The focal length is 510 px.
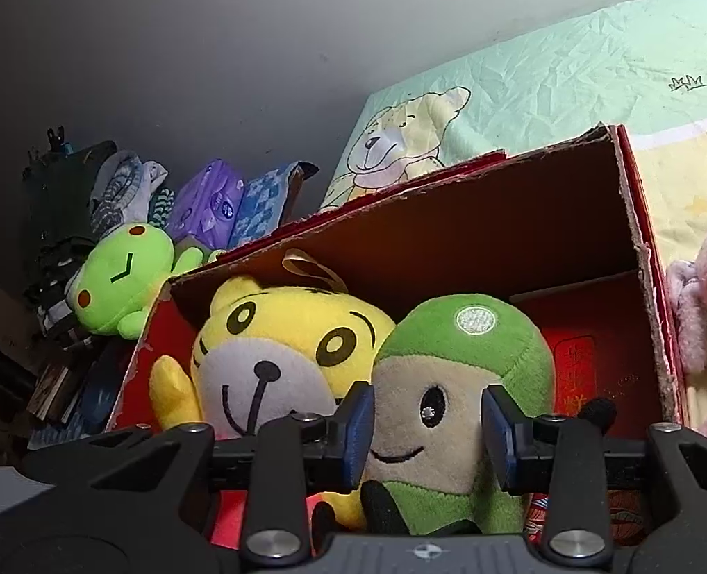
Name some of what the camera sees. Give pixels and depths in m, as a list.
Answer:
- cardboard box (497, 206): 0.223 m
- yellow tiger plush (283, 351): 0.238 m

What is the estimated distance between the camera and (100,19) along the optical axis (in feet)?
2.12

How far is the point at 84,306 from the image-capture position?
49.2 centimetres

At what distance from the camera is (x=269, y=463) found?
3.31 inches

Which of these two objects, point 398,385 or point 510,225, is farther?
point 510,225

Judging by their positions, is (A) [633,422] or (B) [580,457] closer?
(B) [580,457]

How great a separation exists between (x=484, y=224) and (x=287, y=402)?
0.12m

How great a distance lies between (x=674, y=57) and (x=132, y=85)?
0.76 m

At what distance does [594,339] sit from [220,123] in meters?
0.70

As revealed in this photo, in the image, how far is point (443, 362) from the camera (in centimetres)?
17.5

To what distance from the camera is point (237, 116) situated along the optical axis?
2.464ft

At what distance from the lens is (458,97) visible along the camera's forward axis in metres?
0.52

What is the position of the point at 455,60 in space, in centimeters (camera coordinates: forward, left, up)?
(57.9, -11.9, 27.5)

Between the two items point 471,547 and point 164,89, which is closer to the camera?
point 471,547

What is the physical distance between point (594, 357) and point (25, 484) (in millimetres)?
233

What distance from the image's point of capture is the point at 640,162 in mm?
320

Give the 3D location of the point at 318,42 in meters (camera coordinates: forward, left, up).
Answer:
(0.618, 0.053, 0.313)

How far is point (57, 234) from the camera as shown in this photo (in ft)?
2.13
